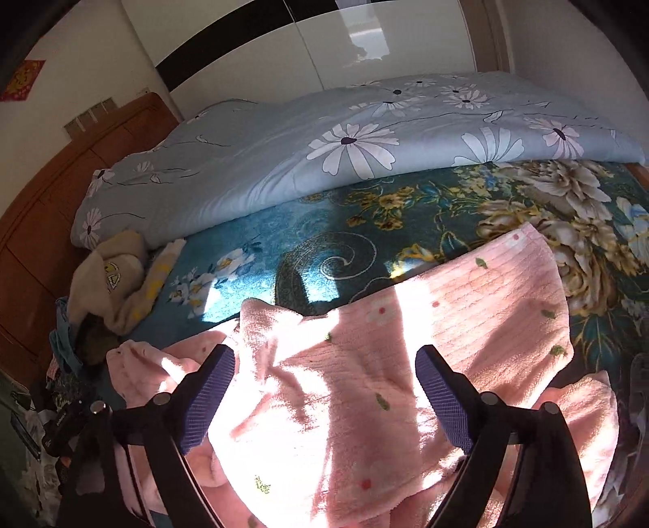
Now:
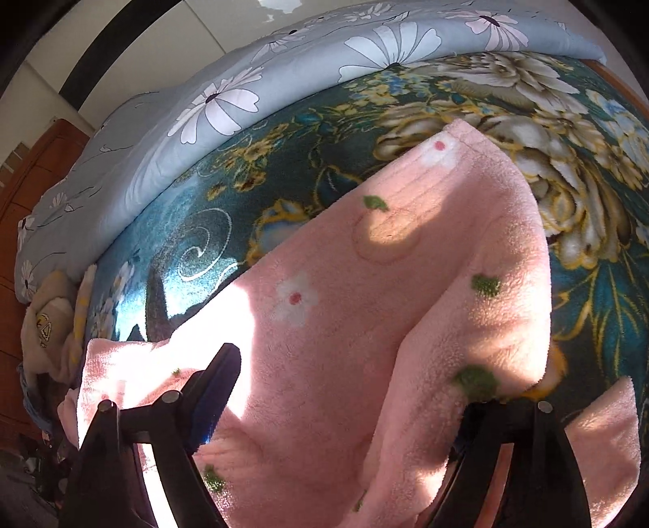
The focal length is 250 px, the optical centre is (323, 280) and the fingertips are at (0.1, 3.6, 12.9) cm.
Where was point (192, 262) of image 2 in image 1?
[337, 267]
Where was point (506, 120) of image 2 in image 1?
[554, 224]
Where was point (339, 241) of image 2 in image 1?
[461, 280]
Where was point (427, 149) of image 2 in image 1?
[509, 237]
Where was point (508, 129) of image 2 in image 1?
[554, 230]
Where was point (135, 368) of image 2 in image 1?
[289, 330]
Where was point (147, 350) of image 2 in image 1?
[298, 320]
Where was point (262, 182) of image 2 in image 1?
[399, 227]
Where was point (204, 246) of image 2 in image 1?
[349, 259]
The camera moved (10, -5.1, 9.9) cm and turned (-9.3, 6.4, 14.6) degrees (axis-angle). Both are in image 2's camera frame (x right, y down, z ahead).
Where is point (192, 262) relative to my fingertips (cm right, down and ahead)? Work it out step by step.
Match in image 1: (337, 267)
Lens distortion: too large to triangulate
Depth by eye ≈ 22.2 cm
Right of the camera ≈ -12.9 cm
Down from the camera ≈ -1.7 cm
From the fingertips = (right, down, depth) − fingertips = (-12.9, -1.7, 22.2) − (0.1, 3.6, 12.9) = (-13.0, -5.3, 9.3) cm
Between the fingers? no
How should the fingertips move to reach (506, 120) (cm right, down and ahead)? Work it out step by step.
Match in image 1: (554, 224)
Lens distortion: too large to triangulate
Depth by eye ≈ 14.3 cm
Right of the camera ≈ 16.5 cm
Down from the camera ≈ -14.3 cm
From the fingertips = (right, down, depth) − fingertips = (16.5, -14.3, 14.3) − (0.1, 3.6, 12.9) = (16.4, -17.9, 1.4) cm
Between the fingers? no
